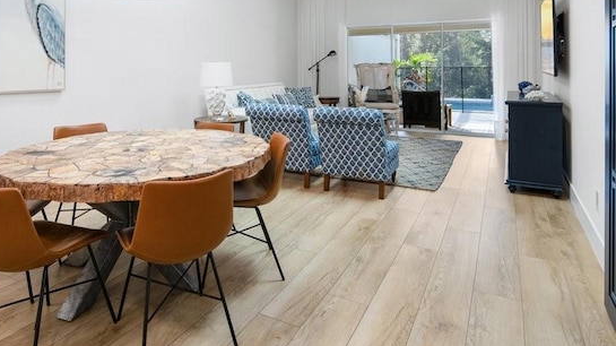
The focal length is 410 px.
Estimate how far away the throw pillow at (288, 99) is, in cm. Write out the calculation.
Edges: (273, 97), (297, 99)
Actual size ≈ 37.6 cm
Apparent size = √((297 − 273)² + (99 − 97)²) = 24 px
Depth = focal length × actual size / apparent size = 410 × 37.6 / 24 = 642.3 cm
